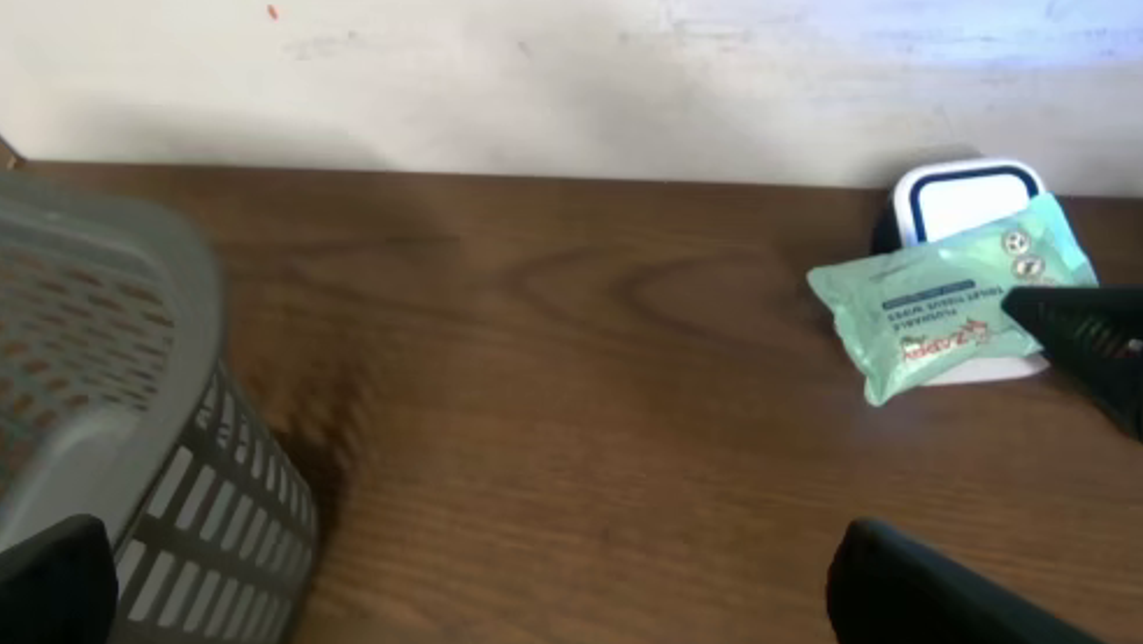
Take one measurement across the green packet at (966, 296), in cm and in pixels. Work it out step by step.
Actual size ≈ 13.8 cm
Opposite edges: (842, 338), (1085, 257)
Size in the image = √((1085 - 842)² + (338 - 257)²) = 256 px
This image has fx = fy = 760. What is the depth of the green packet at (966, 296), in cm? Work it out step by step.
Distance = focal length × actual size / size in the image = 760 × 13.8 / 256 = 41.0 cm
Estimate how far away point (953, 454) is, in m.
0.464
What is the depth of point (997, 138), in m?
0.506
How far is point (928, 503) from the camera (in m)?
0.453
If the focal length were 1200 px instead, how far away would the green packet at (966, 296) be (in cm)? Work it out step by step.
Distance = focal length × actual size / size in the image = 1200 × 13.8 / 256 = 64.7 cm
